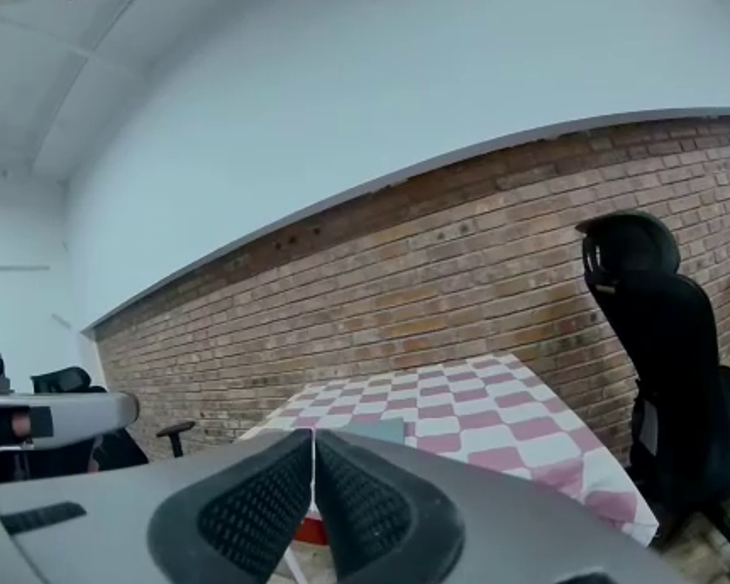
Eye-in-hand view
1. Locate the table with one point.
(495, 410)
